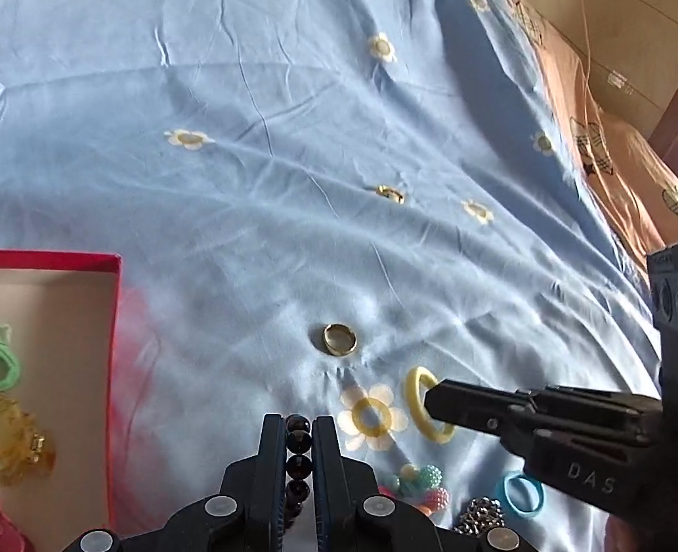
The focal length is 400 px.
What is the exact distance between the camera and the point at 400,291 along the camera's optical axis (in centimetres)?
31.6

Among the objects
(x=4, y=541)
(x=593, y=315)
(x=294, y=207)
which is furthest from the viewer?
(x=593, y=315)

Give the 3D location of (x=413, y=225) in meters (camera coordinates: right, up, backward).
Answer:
(0.070, 0.048, -0.374)

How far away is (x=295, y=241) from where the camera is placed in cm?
30.3

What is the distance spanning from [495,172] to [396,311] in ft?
1.375

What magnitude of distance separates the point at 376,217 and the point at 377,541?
318mm

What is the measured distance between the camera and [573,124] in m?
0.932

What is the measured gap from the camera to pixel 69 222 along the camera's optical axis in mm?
248

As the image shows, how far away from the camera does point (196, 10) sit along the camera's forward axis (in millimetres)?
388

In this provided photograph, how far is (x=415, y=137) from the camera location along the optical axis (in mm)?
553

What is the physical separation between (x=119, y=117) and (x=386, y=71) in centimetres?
36.7

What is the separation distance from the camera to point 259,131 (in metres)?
0.410

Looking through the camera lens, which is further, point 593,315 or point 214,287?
point 593,315

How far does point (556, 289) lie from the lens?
39.5 cm

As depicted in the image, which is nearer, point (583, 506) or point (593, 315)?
point (583, 506)

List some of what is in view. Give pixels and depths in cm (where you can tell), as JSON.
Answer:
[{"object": "yellow ring", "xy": [419, 383]}, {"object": "blue sheet", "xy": [250, 91], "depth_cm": 43.3}, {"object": "gold ring", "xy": [340, 340]}, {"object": "dark bead bracelet", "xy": [296, 462]}]

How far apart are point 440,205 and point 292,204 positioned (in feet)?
0.610

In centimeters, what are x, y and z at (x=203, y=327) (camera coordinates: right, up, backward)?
(-8.3, -3.1, -23.7)
